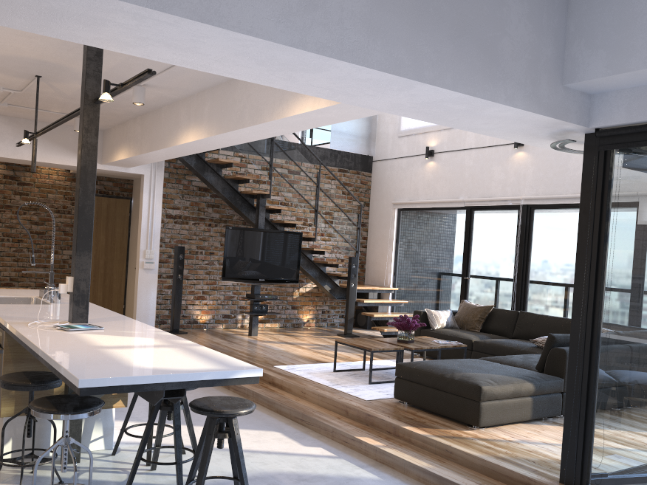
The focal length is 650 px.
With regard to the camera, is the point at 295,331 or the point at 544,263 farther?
the point at 295,331

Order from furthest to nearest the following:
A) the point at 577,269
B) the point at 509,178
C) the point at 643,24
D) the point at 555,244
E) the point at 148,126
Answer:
the point at 509,178
the point at 555,244
the point at 148,126
the point at 577,269
the point at 643,24

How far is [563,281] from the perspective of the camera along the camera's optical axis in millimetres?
8084

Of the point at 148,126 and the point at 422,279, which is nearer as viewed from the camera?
the point at 148,126

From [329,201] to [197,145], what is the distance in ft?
11.4

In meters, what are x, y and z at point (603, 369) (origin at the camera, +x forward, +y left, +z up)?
(3.63, -1.58, -0.72)

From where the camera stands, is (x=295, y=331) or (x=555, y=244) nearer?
(x=555, y=244)

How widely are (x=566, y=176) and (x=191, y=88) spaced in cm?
469

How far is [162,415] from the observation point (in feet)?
13.3

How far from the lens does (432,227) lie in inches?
397

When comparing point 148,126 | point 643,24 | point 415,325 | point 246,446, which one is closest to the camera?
point 643,24

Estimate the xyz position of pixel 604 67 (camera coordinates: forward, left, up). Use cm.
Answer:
(329, -141, 88)

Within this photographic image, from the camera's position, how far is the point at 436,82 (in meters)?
2.99

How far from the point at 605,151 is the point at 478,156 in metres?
5.68

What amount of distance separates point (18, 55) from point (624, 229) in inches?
184

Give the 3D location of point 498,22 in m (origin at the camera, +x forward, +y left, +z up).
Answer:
(3.21, -0.85, 1.07)

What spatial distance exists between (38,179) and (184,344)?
7488mm

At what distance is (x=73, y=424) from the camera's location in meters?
4.20

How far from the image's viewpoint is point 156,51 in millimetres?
2755

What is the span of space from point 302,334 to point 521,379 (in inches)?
198

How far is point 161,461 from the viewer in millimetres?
4354

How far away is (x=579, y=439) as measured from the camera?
3688mm

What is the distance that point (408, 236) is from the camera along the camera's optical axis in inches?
415
